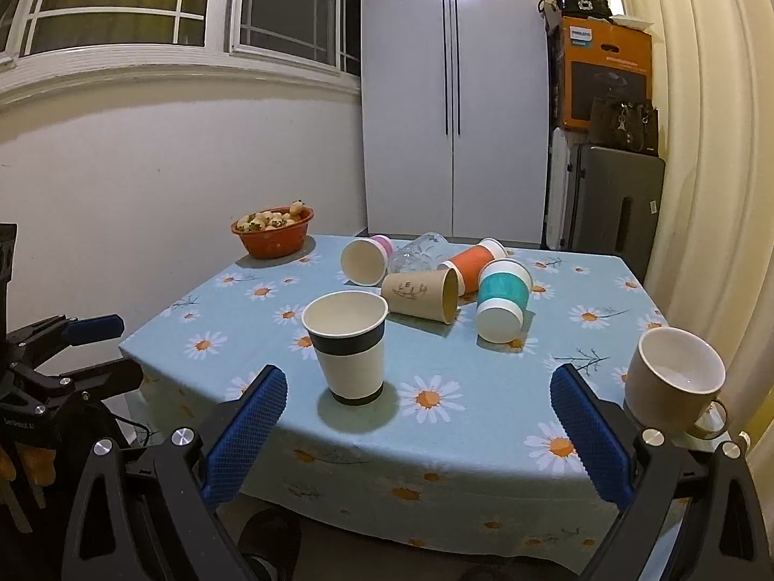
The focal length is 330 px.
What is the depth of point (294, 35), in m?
1.06
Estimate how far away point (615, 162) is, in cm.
102.3
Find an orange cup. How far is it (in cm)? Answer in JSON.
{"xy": [472, 259], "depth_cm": 46.5}
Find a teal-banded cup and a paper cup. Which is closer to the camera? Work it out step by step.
Teal-banded cup: pixel (504, 281), depth: about 38.3 cm
Paper cup: pixel (353, 366), depth: about 26.7 cm
Compare the depths: 26.7 < 38.3
Closer to the camera: paper cup
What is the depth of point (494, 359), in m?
0.35
